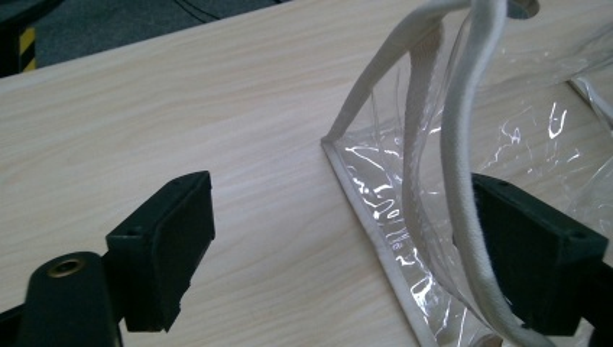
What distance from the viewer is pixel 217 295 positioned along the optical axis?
0.231 metres

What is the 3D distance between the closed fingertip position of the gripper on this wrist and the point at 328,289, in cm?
14.2

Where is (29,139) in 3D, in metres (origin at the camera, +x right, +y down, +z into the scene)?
(-0.247, -0.031, 0.277)

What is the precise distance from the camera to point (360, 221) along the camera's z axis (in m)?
0.249

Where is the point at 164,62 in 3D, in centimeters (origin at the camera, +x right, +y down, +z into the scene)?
(-14.1, -10.9, 30.8)

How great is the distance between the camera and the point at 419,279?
0.766ft

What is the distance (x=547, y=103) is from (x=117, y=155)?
392 millimetres

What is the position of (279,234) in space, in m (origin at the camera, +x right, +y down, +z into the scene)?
(-0.021, 0.048, 0.247)

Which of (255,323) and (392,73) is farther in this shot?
(392,73)

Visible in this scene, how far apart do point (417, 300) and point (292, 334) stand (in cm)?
9.3

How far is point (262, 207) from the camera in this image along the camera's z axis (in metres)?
0.255

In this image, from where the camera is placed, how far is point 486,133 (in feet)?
0.915

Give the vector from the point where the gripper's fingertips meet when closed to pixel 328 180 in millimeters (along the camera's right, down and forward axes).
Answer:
(9, -2, 150)

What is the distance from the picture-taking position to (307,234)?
24.7 cm

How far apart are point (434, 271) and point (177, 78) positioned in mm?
283

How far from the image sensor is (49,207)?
0.255m

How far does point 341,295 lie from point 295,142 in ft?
0.429

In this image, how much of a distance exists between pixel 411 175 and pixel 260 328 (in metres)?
0.168

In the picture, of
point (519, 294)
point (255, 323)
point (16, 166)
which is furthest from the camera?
point (16, 166)

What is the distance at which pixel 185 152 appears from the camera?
0.895 feet

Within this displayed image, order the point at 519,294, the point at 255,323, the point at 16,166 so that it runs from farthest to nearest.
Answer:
the point at 16,166, the point at 255,323, the point at 519,294

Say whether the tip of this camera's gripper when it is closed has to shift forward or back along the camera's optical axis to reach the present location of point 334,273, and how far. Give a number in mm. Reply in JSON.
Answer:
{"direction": "forward", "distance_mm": 123}

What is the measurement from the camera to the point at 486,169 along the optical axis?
0.267 meters

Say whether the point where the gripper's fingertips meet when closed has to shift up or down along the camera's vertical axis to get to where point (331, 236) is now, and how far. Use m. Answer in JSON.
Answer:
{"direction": "down", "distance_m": 0.042}

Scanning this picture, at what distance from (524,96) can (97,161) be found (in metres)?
0.392

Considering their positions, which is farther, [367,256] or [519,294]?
[367,256]
